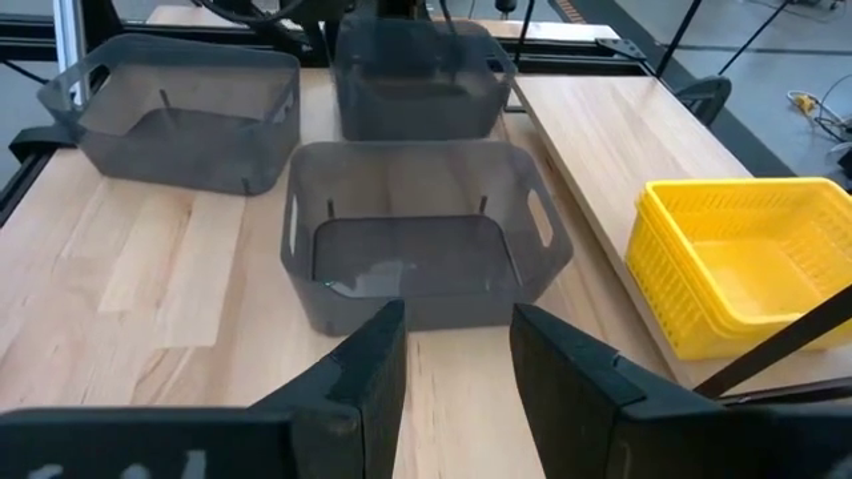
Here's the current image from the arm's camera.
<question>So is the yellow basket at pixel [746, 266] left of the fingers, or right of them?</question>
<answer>right</answer>
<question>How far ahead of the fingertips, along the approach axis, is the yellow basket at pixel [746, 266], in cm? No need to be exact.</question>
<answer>about 22 cm</answer>
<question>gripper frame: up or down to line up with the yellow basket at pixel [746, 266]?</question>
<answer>down</answer>
